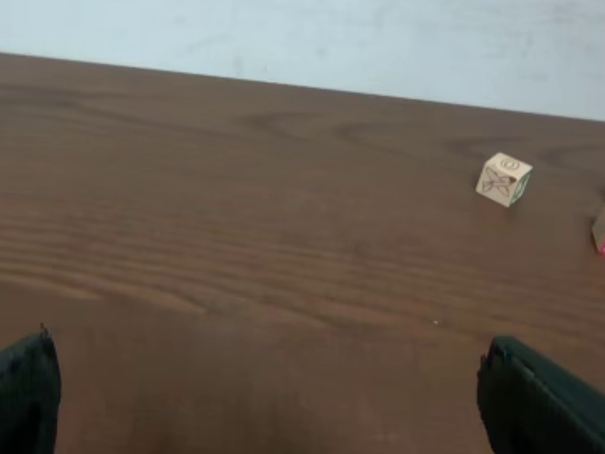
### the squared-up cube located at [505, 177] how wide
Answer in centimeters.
Close to 3.5 cm.

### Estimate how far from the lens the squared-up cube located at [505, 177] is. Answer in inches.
The squared-up cube located at [505, 177] sits about 17.1 in away.

